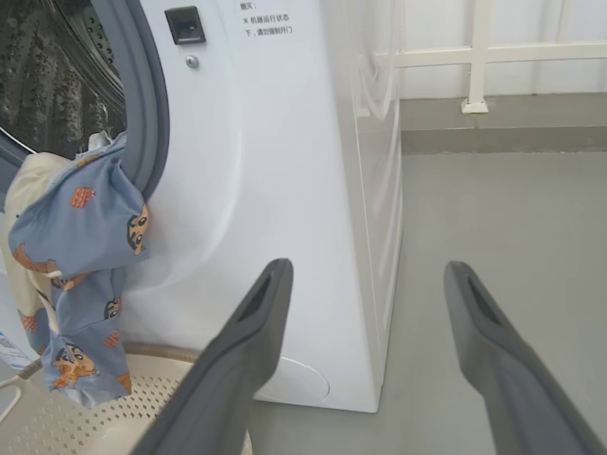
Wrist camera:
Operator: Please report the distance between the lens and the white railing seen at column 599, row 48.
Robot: Roughly 769 millimeters.
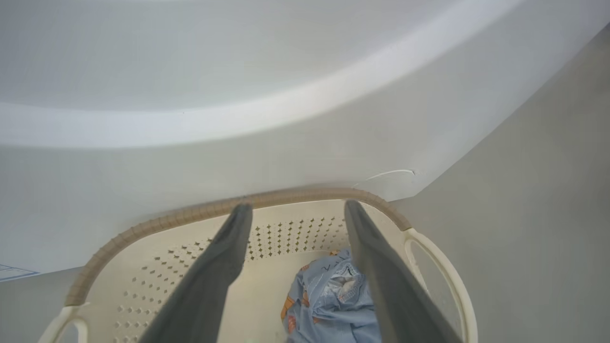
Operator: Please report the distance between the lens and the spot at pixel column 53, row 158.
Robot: Roughly 129 millimeters.
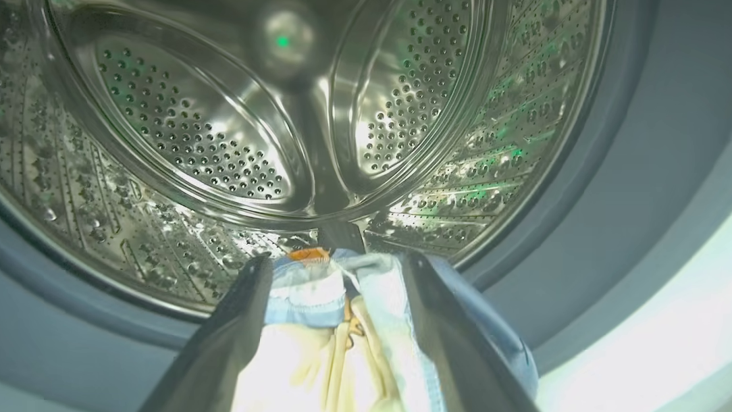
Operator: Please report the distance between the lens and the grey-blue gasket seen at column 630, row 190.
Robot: Roughly 148 millimeters.
